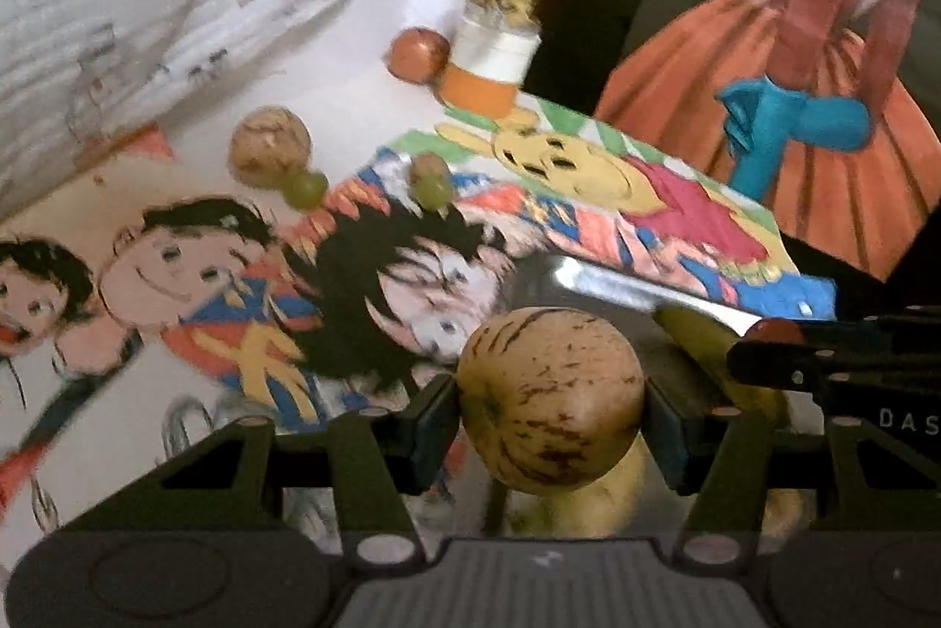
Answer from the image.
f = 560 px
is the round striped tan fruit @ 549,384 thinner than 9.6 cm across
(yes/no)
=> yes
